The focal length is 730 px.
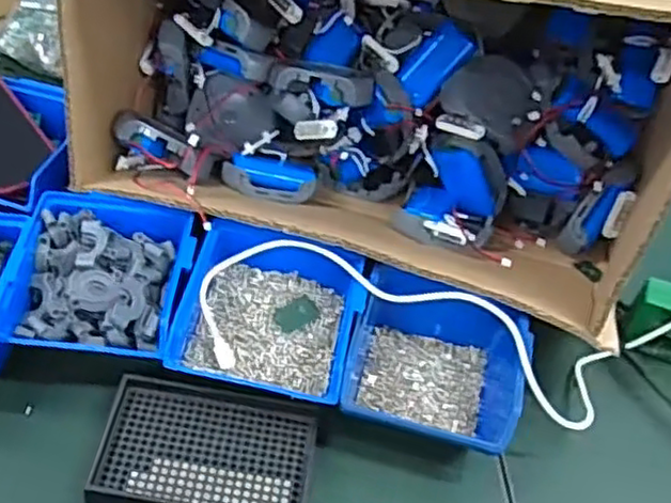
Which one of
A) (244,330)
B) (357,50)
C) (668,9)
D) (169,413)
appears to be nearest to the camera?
(668,9)

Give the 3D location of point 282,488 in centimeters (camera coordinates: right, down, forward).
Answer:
(-3.4, 14.9, 44.9)

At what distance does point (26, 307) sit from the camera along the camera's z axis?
502mm

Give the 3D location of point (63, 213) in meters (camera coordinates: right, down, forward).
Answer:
(-0.204, -0.028, 0.536)

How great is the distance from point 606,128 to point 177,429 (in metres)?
0.394

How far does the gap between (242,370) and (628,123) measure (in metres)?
0.354

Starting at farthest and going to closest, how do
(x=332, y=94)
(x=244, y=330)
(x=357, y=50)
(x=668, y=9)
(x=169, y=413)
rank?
1. (x=357, y=50)
2. (x=332, y=94)
3. (x=244, y=330)
4. (x=169, y=413)
5. (x=668, y=9)

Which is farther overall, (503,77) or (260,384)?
(503,77)

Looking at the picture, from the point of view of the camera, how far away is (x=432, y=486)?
0.488 m

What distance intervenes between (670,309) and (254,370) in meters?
0.317

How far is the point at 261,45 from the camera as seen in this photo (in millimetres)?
608

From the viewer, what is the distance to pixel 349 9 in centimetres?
63.2

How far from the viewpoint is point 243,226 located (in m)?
0.538

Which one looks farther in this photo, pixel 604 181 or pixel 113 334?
pixel 604 181

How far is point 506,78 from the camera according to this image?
0.619 m

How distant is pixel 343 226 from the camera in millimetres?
561

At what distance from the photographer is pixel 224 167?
0.591 metres

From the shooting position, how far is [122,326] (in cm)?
49.7

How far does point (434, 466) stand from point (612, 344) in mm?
147

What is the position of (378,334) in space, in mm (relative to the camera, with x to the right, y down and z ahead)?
(31, 65, 560)

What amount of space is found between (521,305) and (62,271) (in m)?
0.327

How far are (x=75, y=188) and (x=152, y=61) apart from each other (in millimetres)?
137

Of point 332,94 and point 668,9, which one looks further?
point 332,94
